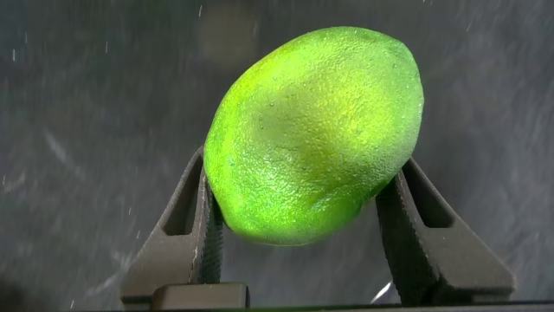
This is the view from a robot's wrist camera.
the green lime-like fruit at pixel column 314, row 130 est. width (centimetres) ... 6.7
the green lime-like fruit at pixel column 314, row 130 distance from viewpoint (centimetres) ... 6.5
